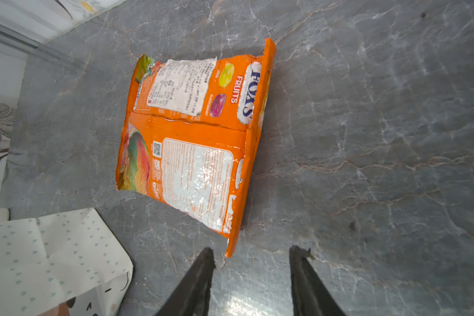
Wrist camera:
<question>Is the bag at (59, 267)'s pixel x-coordinate less than half the image width?</question>
<answer>yes</answer>
<question>To move the bag at (59, 267) to the centre of the picture, should it be slid left or right?</question>
<answer>right</answer>
